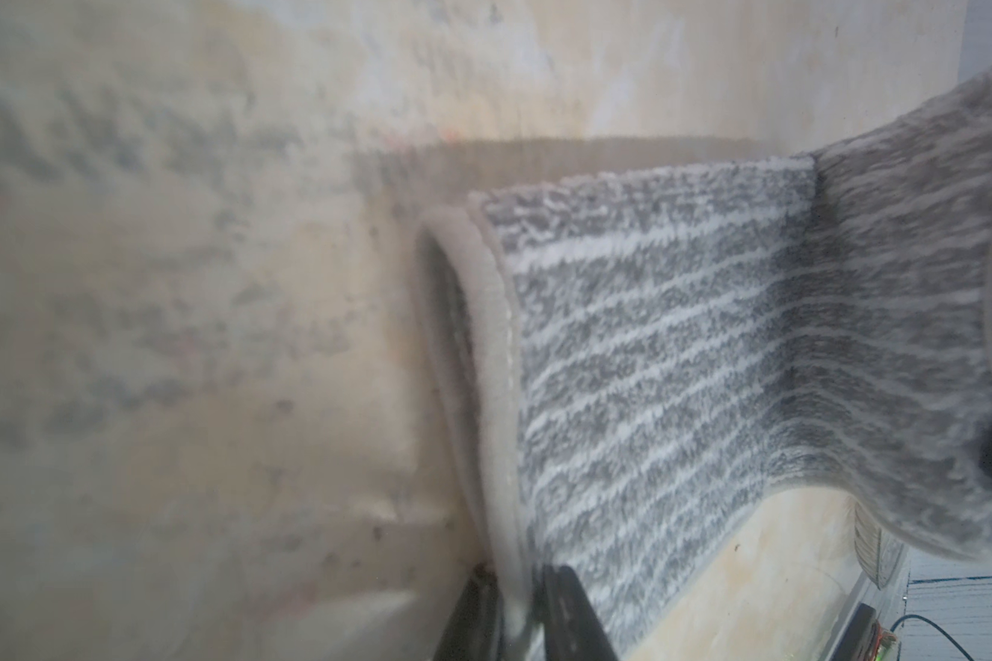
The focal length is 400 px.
Left/right offset of the dishcloth at column 669, row 352 with respect to the end effector? [centimetres]
4.1 centimetres right

Need depth of the dishcloth at column 669, row 352 from the camera. [centimetres]
10.0 centimetres

